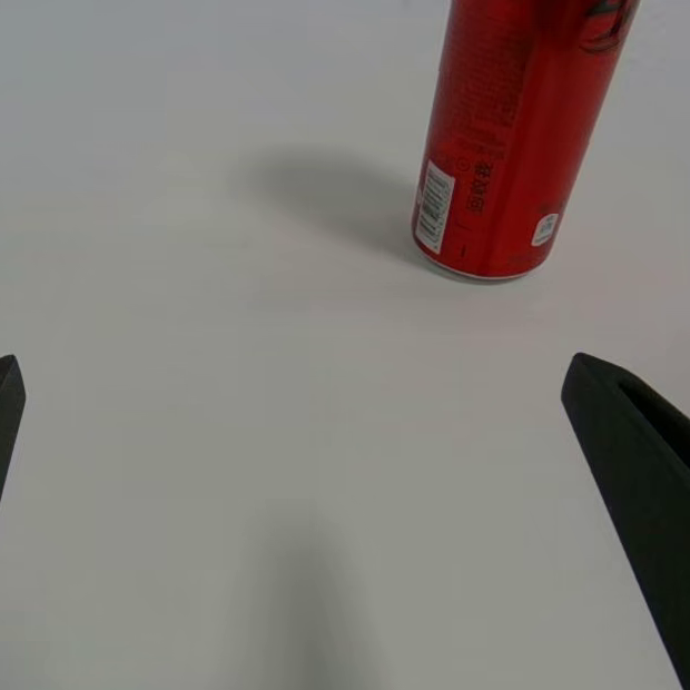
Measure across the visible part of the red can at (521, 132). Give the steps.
Actual span ~ 5.5 cm
Edge pixels: (431, 116), (587, 145)
Span in the image = sqrt((587 - 431)**2 + (145 - 116)**2) = 159 px
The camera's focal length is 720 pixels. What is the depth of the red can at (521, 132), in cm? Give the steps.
Distance from the camera = focal length * actual span / span in the image = 720 * 5.5 / 159 = 24.9 cm
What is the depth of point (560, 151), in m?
0.245
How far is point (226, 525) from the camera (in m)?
0.205
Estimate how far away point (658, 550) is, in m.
0.094
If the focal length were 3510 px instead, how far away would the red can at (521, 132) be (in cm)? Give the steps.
Distance from the camera = focal length * actual span / span in the image = 3510 * 5.5 / 159 = 121.4 cm
